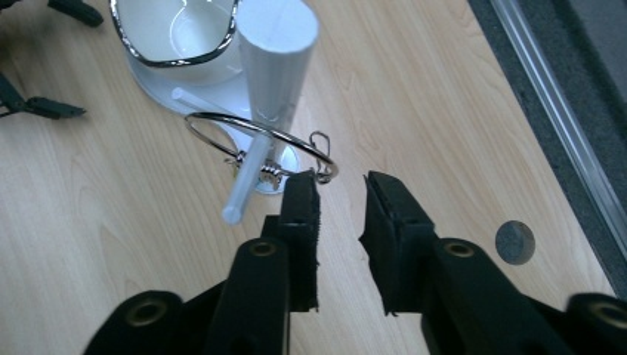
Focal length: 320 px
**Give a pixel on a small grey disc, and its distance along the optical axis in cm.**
(515, 241), 36 centimeters

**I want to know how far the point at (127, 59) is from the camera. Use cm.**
The camera is 31 centimeters from the point at (127, 59).

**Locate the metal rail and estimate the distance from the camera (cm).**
(562, 126), 104 centimeters

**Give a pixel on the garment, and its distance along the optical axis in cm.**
I can't spot any garment.

